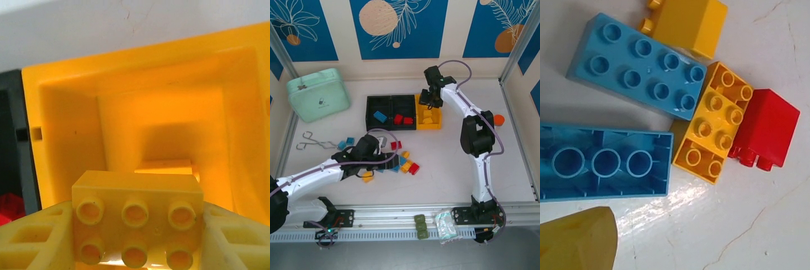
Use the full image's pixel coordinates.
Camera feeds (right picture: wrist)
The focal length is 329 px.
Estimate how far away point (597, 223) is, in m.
0.08
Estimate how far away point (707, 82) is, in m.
0.18
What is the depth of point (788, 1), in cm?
25.0
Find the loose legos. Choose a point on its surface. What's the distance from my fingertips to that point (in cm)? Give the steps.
Where the fingertips would meet: pixel (720, 223), depth ≈ 9.4 cm
Loose legos: pixel (647, 68), depth ≈ 16.1 cm
Forward = object depth - fingertip depth = 16.1 - 9.4 = 6.7 cm
Right of the fingertips ≈ -3.4 cm
Down from the fingertips ≈ -5.1 cm
Straight-line distance = √(forward² + right² + down²) = √(6.7² + (-3.4)² + (-5.1)²) = 9.1 cm
